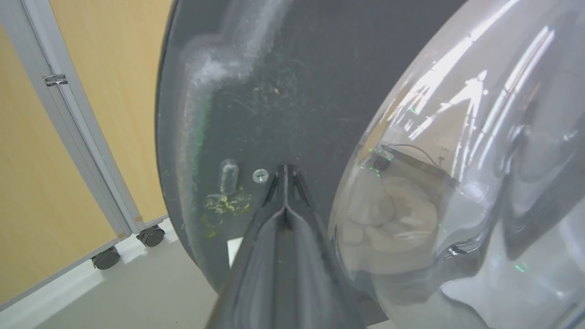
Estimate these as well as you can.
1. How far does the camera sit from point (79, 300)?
I'd say 0.54 m.
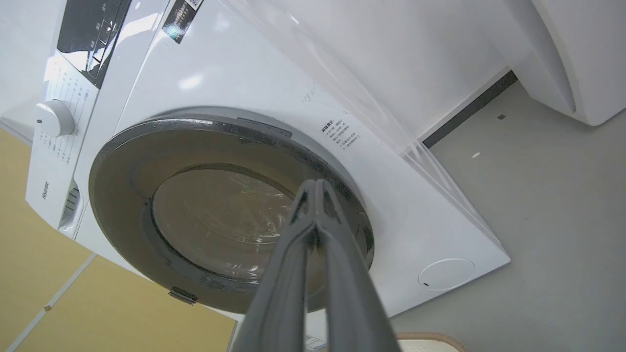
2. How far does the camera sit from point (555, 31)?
I'd say 0.38 m.
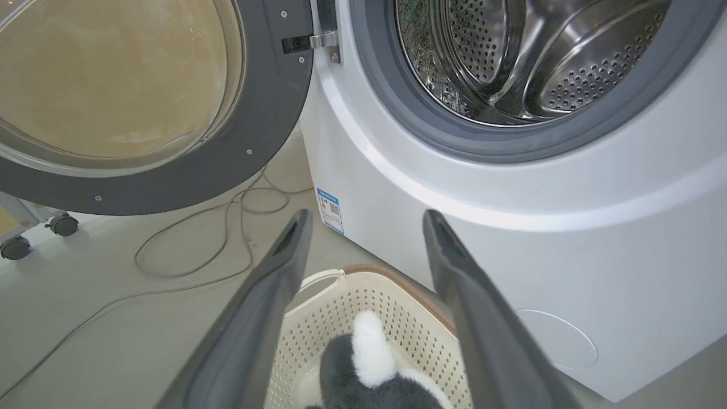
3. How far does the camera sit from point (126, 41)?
I'd say 0.28 m.
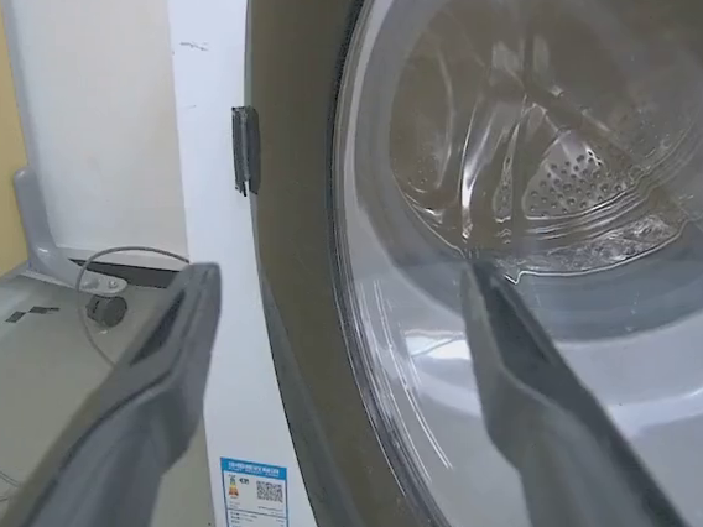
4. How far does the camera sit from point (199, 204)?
I'd say 0.47 m.
